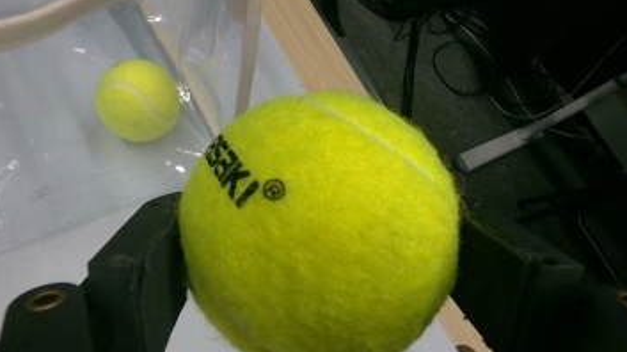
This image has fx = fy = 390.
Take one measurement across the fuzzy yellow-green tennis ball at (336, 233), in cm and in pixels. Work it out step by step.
True span ≈ 5.7 cm
Endpoints: (182, 233), (457, 233)
Span in the image = 457 - 182 = 275 px
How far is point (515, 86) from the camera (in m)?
1.623
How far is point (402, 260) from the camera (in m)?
0.069
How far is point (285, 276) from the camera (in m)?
0.071
